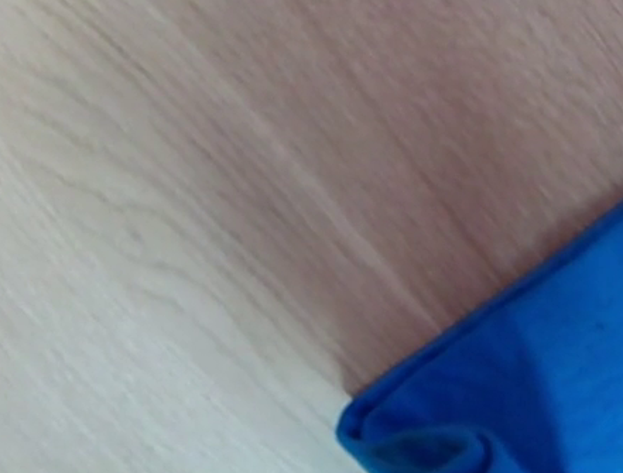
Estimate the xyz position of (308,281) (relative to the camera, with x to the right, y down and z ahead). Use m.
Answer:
(-0.001, 0.009, 0.119)

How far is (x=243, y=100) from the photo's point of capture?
0.114 m

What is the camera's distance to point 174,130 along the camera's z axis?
0.115 m

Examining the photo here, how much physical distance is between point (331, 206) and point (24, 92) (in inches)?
2.87

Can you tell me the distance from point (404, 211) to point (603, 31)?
5.8cm

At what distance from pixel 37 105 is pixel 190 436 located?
80mm

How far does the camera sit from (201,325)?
0.121m

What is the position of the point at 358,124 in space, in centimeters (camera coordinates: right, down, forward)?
(0.9, -2.2, 11.4)

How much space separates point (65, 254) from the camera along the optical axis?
0.394 ft

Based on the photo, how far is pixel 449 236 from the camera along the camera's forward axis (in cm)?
11.6

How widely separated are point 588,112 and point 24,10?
4.88 inches

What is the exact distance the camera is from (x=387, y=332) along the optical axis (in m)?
0.120

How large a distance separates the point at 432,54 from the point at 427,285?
1.82 inches

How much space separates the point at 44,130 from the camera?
0.116 m

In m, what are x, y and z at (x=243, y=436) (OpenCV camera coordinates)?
(-0.016, 0.043, 0.125)

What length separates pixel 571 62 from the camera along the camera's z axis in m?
0.109

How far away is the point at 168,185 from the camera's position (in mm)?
117
